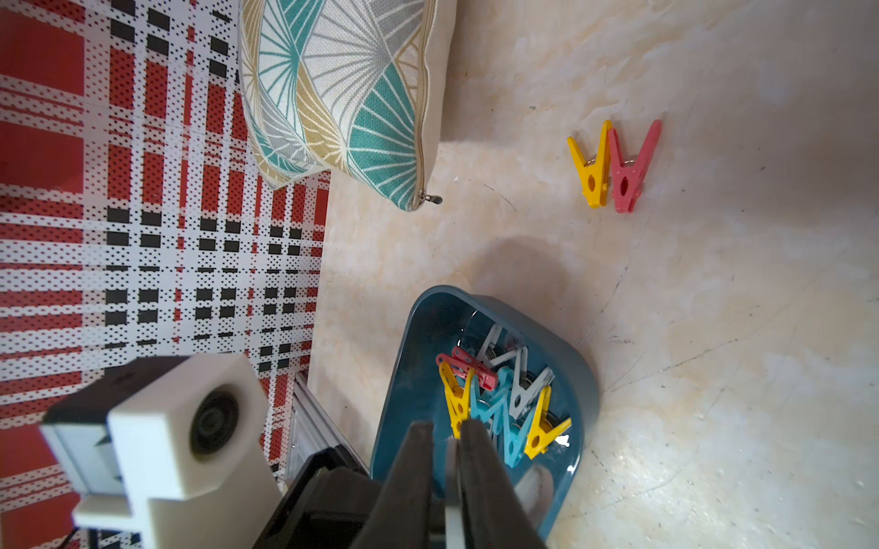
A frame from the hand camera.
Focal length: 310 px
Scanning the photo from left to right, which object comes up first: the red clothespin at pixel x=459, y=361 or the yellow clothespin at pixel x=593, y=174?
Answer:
the red clothespin
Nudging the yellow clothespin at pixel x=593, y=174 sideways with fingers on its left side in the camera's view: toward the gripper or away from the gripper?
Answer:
away from the gripper
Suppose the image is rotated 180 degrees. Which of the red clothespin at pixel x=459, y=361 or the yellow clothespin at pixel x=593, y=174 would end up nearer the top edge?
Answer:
the red clothespin
